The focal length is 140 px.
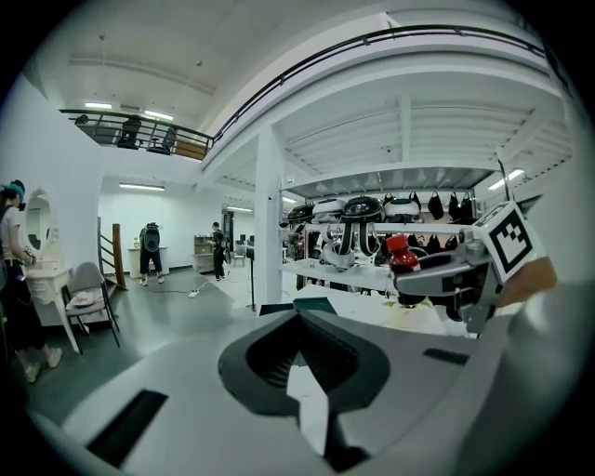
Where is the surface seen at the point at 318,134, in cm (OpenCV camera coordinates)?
(33.4, -163.3, 186.6)

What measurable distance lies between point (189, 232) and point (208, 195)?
4.620ft

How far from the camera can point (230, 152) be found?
6.554 feet

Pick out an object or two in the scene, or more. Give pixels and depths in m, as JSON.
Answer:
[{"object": "bottle", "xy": [401, 257], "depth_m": 0.178}]

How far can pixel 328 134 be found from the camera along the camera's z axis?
1844 millimetres

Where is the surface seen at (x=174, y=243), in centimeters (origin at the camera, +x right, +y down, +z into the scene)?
(-369.0, 10.5, 345.2)

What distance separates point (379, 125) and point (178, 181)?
15.296 ft

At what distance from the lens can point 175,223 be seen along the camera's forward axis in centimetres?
345.2

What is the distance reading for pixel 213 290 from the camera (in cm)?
245.2

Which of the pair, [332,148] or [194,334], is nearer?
[194,334]

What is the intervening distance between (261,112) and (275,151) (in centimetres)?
67.8

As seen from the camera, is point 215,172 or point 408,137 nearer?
point 408,137

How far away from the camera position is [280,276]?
1571 mm

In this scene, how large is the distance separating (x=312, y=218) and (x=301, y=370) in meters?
1.084

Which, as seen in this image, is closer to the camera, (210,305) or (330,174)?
(330,174)

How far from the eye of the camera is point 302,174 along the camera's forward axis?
293.9cm

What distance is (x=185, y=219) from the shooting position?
12.105 ft

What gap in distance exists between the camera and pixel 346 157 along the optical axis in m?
2.462
